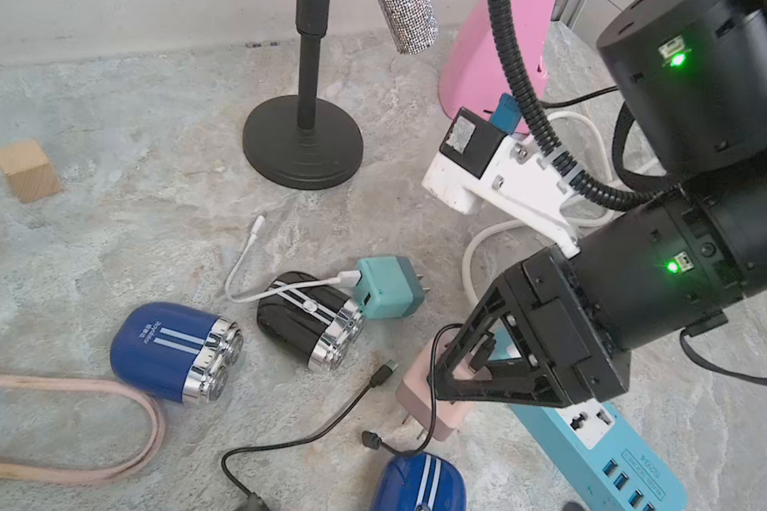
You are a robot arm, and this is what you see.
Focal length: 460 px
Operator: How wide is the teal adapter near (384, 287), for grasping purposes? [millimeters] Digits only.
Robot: 55
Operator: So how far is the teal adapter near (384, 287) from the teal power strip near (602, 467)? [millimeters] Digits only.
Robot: 191
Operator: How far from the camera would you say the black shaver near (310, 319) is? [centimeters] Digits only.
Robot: 31.8
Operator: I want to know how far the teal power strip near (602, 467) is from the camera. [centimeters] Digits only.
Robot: 30.9
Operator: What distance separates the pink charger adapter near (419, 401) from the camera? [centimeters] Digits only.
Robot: 31.2
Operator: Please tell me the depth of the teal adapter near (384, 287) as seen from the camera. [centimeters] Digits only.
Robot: 34.3
